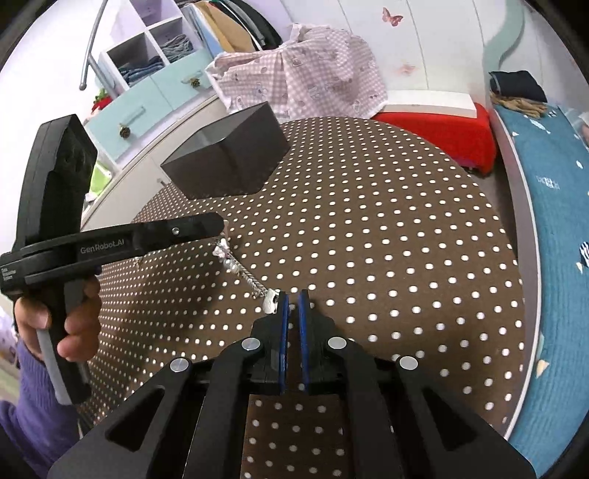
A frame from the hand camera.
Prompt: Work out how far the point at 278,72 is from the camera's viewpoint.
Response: 66.5 centimeters

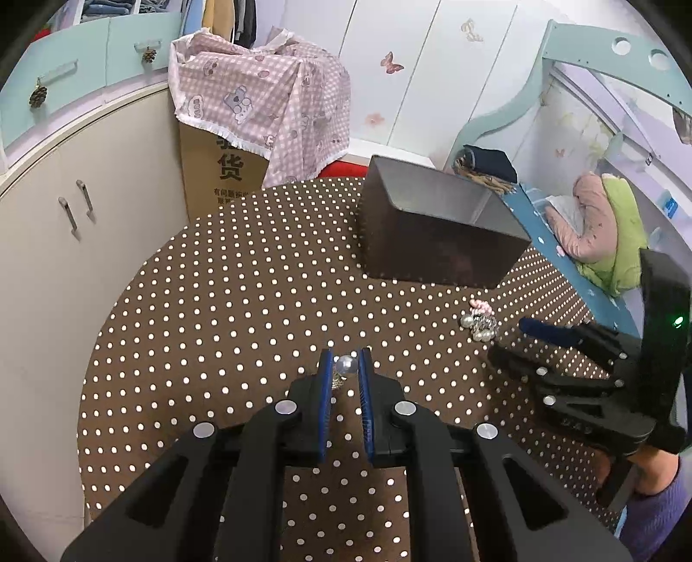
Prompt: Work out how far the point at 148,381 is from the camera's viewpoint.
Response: 12.3 centimeters

